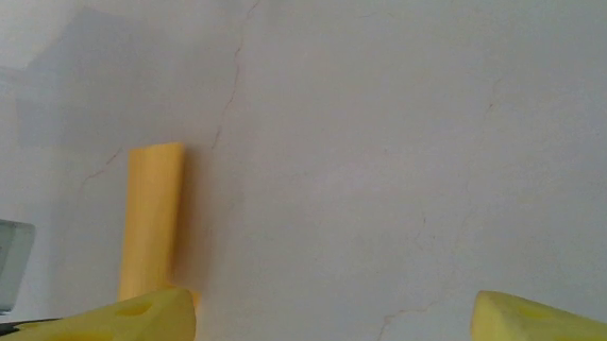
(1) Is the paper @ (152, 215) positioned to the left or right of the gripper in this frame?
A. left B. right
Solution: A
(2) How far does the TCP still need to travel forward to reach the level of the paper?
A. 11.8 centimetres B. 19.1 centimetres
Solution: B
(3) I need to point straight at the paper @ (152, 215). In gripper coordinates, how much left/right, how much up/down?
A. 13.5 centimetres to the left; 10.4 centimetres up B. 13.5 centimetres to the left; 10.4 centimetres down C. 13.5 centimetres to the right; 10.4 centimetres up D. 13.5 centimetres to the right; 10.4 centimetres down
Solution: B
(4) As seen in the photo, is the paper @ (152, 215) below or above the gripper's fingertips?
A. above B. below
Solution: A
